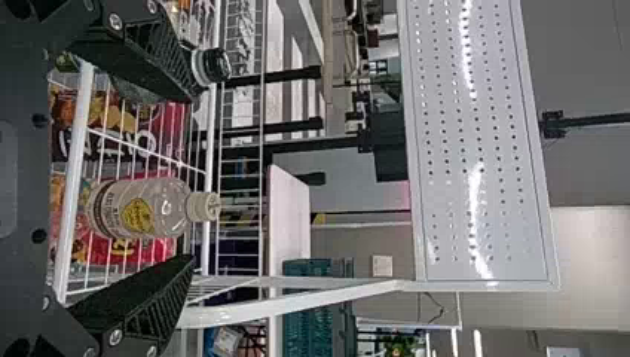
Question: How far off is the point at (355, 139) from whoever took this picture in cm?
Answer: Approximately 144.9 centimetres

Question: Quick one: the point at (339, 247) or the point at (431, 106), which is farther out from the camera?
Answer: The point at (339, 247)

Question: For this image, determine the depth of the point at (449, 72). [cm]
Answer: Approximately 49.5 centimetres

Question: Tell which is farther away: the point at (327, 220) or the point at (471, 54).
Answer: The point at (327, 220)

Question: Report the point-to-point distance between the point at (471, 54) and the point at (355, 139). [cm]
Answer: Approximately 95.3 centimetres

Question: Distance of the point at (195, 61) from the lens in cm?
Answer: Approximately 34.0 centimetres

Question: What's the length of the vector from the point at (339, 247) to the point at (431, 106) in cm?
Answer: Approximately 172.8 centimetres

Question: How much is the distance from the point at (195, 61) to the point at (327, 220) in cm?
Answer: Approximately 187.8 centimetres

